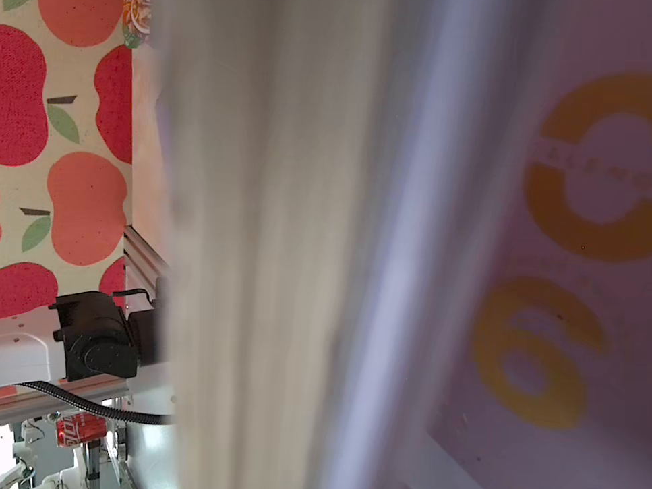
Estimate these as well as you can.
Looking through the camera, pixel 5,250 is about 66.2 cm away.
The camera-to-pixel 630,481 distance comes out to 18.9 cm.
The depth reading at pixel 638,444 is 18.5 cm.
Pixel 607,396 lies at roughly 19.2 cm from the camera.
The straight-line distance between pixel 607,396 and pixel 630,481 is 2.9 cm.
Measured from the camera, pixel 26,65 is 61.8 cm away.
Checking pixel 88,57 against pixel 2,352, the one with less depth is pixel 2,352.
